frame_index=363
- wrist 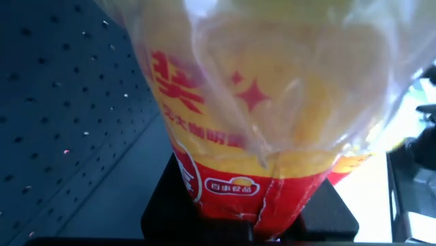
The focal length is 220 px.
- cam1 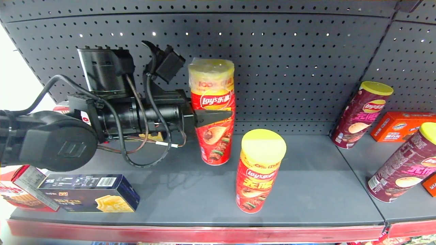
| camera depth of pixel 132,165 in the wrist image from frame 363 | 34 centimetres |
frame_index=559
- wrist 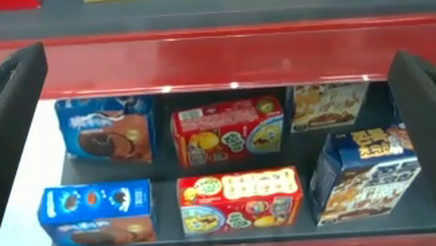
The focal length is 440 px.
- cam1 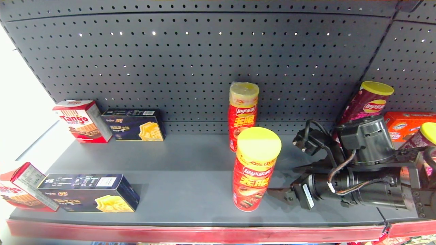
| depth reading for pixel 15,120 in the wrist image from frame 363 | 19 centimetres |
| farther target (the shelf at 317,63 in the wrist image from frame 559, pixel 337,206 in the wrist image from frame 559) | Pixel 337,206 in the wrist image from frame 559 |
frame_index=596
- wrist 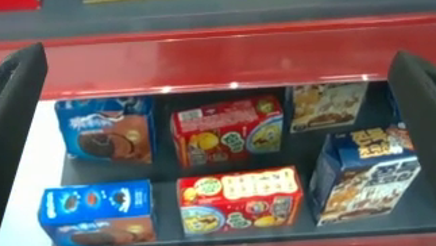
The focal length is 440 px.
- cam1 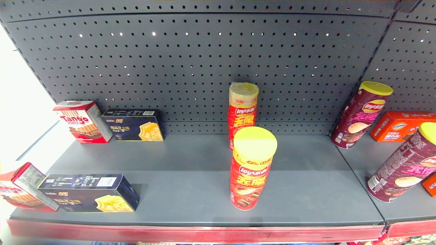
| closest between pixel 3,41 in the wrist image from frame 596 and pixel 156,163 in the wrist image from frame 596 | Pixel 3,41 in the wrist image from frame 596 |
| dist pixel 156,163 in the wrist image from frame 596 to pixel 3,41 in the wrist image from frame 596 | 36 centimetres |
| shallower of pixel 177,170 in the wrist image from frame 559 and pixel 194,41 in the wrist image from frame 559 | Pixel 194,41 in the wrist image from frame 559 |
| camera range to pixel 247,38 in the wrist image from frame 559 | 25 centimetres |
